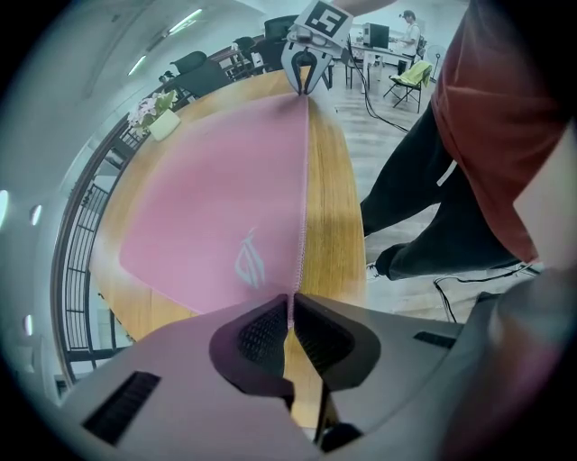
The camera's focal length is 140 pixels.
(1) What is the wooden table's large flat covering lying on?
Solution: The pink mat is lying on the wooden table.
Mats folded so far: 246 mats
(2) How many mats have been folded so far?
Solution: So far, 246 mats have been folded.
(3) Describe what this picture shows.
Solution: A fisheye view shows two grippers holding the edge of a pink mat on a wooden table, with a person in a red top standing beside it and an office in the background.
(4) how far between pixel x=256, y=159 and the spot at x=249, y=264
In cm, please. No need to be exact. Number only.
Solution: 13
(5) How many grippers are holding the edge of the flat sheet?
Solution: Two grippers.
